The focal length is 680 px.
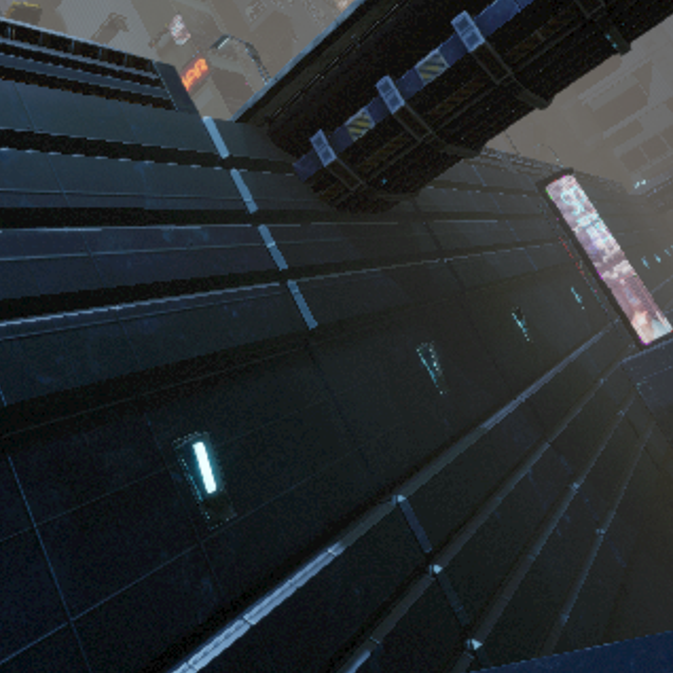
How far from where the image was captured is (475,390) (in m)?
12.9

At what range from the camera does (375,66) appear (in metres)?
9.85

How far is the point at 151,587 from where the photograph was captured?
5770 millimetres

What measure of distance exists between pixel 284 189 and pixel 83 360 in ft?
17.5

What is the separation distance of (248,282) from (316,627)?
414 cm

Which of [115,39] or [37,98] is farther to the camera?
[115,39]

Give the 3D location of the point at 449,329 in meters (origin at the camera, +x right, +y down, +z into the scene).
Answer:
(2.10, -0.20, 13.37)

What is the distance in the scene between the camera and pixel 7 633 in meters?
4.70

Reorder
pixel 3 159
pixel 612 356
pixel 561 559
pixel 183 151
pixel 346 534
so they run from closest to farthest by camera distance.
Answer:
pixel 3 159, pixel 346 534, pixel 183 151, pixel 561 559, pixel 612 356

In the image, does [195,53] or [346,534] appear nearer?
[346,534]

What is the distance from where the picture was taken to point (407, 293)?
39.8 ft

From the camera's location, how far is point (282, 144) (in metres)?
10.8

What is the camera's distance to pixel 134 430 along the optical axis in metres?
6.34

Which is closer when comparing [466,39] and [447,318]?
[466,39]

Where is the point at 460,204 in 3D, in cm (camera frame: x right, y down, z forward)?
(300, -336, 1711)

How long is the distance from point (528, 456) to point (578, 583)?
2.28 metres

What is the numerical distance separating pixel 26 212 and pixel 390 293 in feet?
21.8

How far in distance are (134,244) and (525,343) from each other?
11379mm

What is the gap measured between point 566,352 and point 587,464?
4.86 meters

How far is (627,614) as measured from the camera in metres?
13.3

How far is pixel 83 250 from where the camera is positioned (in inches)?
257

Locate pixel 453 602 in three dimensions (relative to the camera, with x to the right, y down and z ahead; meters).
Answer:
(1.39, 3.24, 8.90)

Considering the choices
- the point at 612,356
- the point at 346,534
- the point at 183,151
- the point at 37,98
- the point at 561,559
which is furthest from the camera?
the point at 612,356
